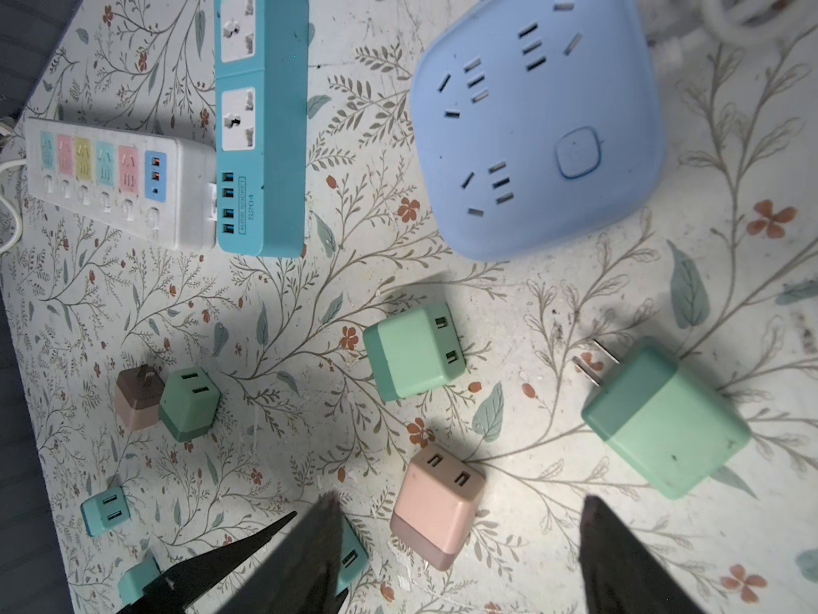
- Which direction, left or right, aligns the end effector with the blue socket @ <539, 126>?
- Right, that's it.
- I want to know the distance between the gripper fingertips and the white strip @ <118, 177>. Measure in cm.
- Estimated at 38.7 cm.
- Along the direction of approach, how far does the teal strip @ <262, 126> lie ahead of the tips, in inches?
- 7.0 in.
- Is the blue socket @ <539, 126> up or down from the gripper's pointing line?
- It's up.
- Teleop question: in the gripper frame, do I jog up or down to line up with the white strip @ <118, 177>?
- Move up.
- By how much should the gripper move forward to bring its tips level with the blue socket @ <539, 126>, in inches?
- Approx. 3.8 in.
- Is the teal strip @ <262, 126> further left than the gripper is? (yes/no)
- yes
